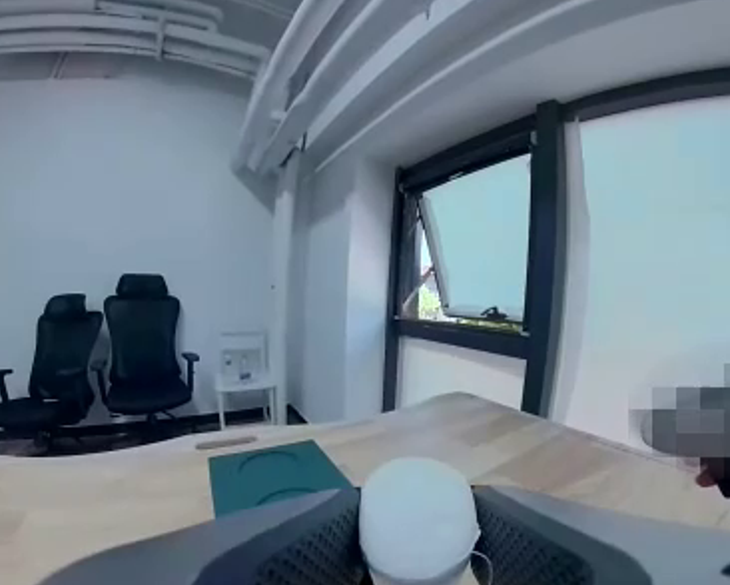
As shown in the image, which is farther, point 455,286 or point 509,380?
point 455,286

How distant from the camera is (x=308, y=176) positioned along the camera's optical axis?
2.400 meters

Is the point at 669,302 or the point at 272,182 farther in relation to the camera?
the point at 272,182

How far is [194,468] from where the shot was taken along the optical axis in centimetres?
43.0

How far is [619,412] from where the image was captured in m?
0.709

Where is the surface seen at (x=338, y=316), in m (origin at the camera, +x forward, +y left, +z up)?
(1.709, 0.153, -0.132)

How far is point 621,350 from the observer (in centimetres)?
73.8

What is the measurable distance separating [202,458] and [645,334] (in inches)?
46.62

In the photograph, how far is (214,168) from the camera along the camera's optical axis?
2.296m

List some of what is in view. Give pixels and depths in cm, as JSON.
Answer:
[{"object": "teal box", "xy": [278, 472], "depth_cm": 32.7}]

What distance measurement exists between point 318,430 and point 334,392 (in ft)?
3.811

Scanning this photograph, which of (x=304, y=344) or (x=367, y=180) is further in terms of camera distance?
(x=304, y=344)

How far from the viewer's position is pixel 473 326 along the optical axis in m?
1.225

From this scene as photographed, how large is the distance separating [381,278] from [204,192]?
5.240ft

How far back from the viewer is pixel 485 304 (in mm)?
1531

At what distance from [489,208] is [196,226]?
2.048 m

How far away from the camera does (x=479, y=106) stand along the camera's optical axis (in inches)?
41.92

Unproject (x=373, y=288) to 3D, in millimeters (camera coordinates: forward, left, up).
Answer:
(1694, -49, 23)
